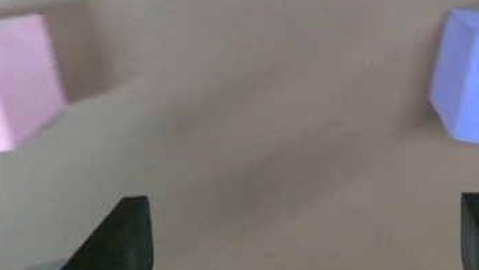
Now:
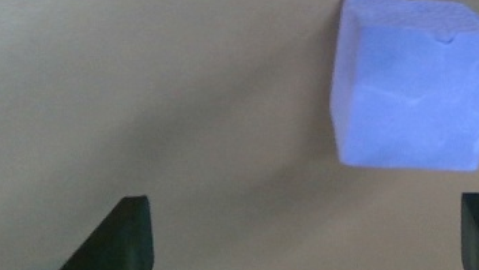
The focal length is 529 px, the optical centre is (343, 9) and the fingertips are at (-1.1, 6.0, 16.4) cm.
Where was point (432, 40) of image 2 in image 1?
out of view
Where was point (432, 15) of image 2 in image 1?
out of view
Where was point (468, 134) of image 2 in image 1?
out of view
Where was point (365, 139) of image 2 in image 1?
[473, 121]
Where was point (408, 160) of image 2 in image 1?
out of view
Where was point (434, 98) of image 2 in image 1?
out of view
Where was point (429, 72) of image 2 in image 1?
out of view
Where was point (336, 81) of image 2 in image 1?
[439, 75]
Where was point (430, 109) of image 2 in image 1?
out of view
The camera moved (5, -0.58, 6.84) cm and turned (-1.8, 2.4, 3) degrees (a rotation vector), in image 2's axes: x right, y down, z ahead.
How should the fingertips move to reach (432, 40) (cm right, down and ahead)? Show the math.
In image 1: out of view, so can't triangulate
Depth by eye ≈ 20.7 cm
Right of the camera = (x − centre x) × depth / focal length = (432 − 343) × 20.7 / 529 = 3.5 cm
Down from the camera = (y − centre y) × depth / focal length = (40 − 9) × 20.7 / 529 = 1.2 cm
From the fingertips = (right, down, depth) − fingertips = (3.5, 1.2, 20.7) − (-1.1, 6.0, 16.4) = (4.6, -4.8, 4.3) cm
Would the fingertips close on that exact spot? no
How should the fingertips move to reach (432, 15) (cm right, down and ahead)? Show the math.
In image 1: out of view, so can't triangulate
Depth by eye ≈ 23.0 cm
Right of the camera = (x − centre x) × depth / focal length = (432 − 343) × 23.0 / 529 = 3.9 cm
Down from the camera = (y − centre y) × depth / focal length = (15 − 9) × 23.0 / 529 = 0.3 cm
From the fingertips = (right, down, depth) − fingertips = (3.9, 0.3, 23.0) − (-1.1, 6.0, 16.4) = (5.0, -5.7, 6.6) cm
Would the fingertips close on that exact spot? no
